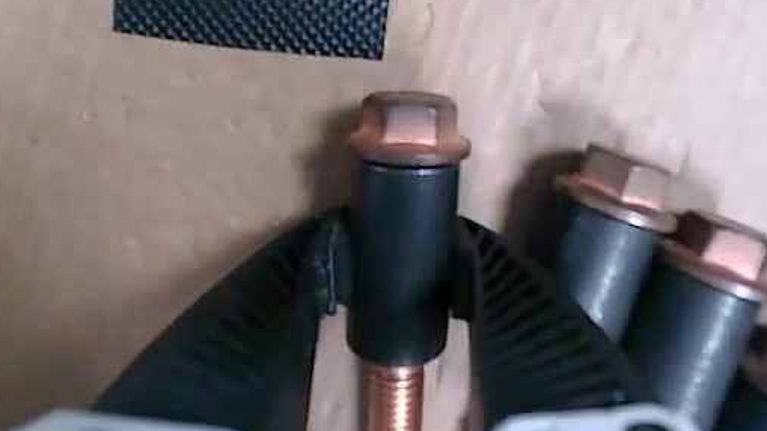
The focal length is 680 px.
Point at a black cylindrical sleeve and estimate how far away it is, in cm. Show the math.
Location: (400, 279)
Endpoints: (397, 366), (406, 167)
Apparent size = √((406 - 397)² + (366 - 167)²) = 199 px
Physical size ≈ 3.6 cm
Depth = focal length · physical size / apparent size = 680 · 3.6 / 199 = 12.3 cm
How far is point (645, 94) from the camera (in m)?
0.128
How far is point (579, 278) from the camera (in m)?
0.116
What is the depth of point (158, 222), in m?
0.134
